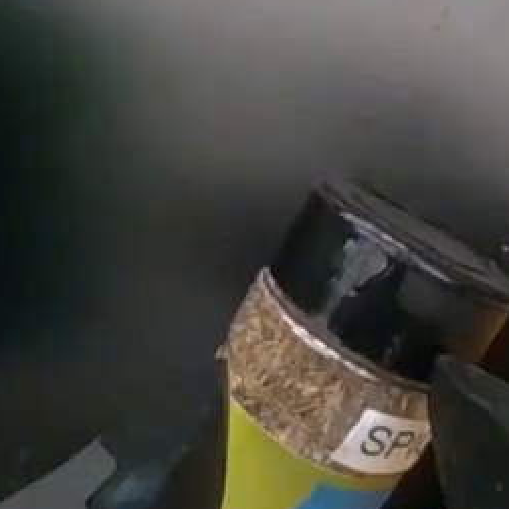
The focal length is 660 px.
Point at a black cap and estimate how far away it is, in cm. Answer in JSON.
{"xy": [384, 281], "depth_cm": 10.8}
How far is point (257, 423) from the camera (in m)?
0.114
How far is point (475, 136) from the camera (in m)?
0.141
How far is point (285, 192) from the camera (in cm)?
15.2
